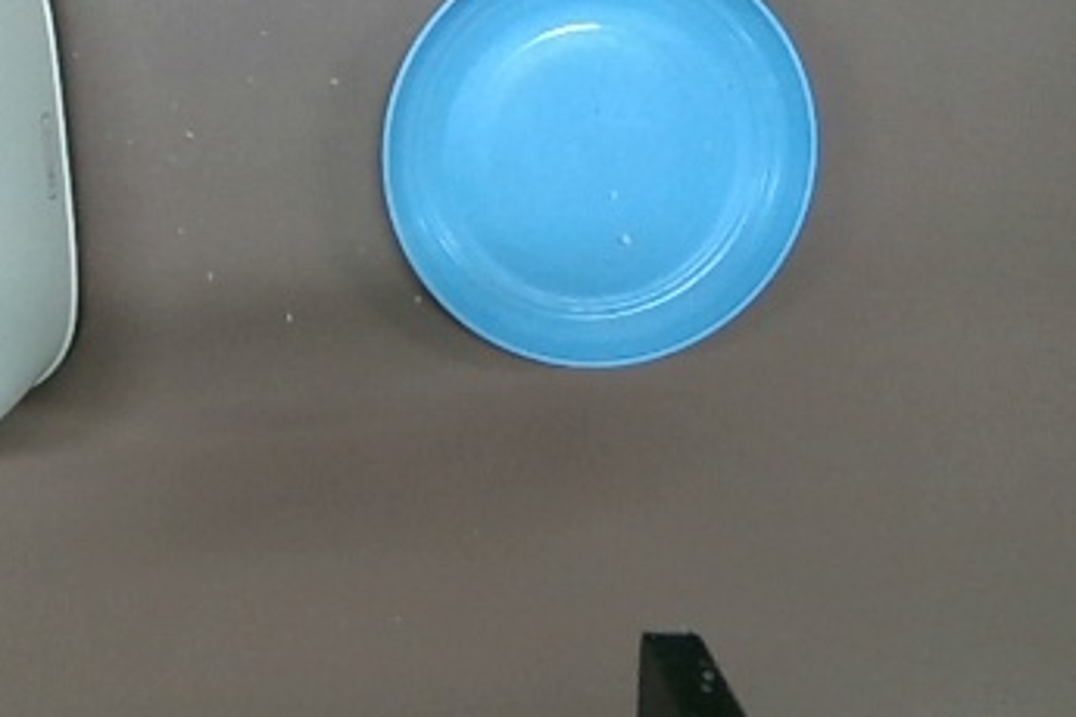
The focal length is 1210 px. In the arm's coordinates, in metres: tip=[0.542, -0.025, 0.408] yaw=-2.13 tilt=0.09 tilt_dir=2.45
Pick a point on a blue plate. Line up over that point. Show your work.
Blue plate: at (597, 160)
Spot straight below the gripper: (351, 180)
Error right in the image ≈ 0.115 m
Error up in the image ≈ 0.007 m
Image right, in the arm's axes = (cos(yaw), sin(yaw)) = (cos(-2.13), sin(-2.13)) = (-0.531, -0.848)
Image up, in the arm's axes = (-sin(yaw), cos(yaw)) = (0.848, -0.531)
Move = error right × image right + error up × image up = 0.115 × (-0.531, -0.848) + 0.007 × (0.848, -0.531) = (-0.055, -0.101) m
Target = tip + move = (0.542, -0.025) + (-0.055, -0.101) = (0.487, -0.126) m
Distance to move = √((-0.055)² + (-0.101)²) = 0.115 m
Already lined up (within 0.02 m)? 0.115 ≥ 0.02, so no
